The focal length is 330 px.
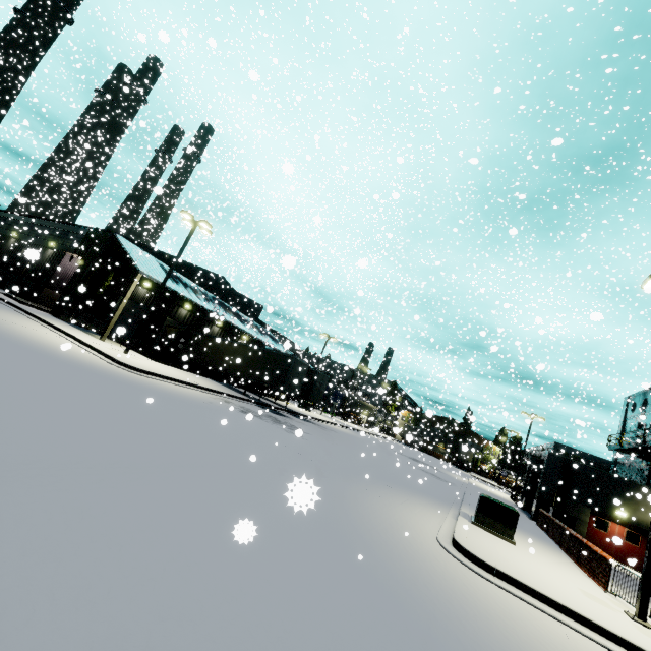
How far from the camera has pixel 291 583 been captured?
4328mm

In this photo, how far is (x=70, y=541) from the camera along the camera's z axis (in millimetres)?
3465

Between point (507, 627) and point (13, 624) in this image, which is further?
point (507, 627)

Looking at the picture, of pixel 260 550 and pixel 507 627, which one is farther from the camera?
pixel 507 627

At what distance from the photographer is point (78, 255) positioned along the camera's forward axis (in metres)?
26.6

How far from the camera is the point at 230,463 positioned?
835 cm

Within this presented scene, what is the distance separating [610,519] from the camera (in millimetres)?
21422

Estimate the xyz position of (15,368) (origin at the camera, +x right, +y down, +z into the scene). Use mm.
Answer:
(-8326, 1162, 8750)

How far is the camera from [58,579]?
2.95m

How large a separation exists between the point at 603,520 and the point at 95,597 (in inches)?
1165

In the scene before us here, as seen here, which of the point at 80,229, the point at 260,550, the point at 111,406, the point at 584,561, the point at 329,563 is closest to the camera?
the point at 260,550

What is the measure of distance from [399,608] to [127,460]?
17.0 ft

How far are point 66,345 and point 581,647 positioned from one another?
10707 mm

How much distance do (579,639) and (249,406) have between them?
19.2m

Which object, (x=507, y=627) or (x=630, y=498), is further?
(x=630, y=498)

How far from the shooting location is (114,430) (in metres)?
7.22

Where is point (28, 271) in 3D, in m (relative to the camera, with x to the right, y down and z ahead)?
(-27.61, -5.07, 30.31)

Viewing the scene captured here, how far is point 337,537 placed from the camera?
6.50 m

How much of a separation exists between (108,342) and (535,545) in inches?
1060

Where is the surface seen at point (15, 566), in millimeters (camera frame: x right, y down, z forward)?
(-2760, 2144, 2900)

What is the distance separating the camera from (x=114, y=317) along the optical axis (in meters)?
22.4

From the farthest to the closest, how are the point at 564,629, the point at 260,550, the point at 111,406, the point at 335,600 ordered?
the point at 111,406
the point at 564,629
the point at 260,550
the point at 335,600

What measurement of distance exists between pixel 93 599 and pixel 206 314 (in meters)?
35.7
